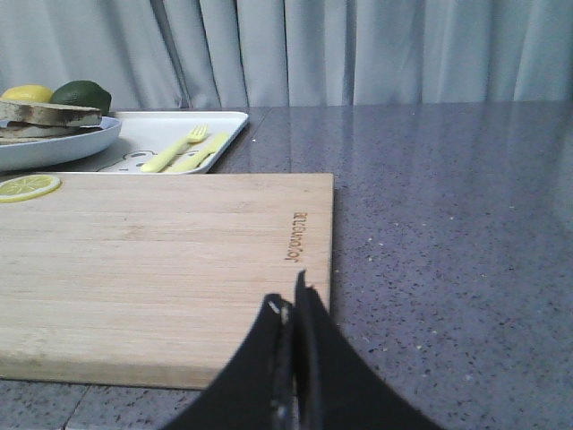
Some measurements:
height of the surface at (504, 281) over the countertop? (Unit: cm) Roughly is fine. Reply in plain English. Its height is 0 cm.
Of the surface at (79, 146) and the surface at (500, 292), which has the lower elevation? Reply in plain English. It's the surface at (500, 292).
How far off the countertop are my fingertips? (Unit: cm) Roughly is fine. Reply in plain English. The tips are 9 cm up.
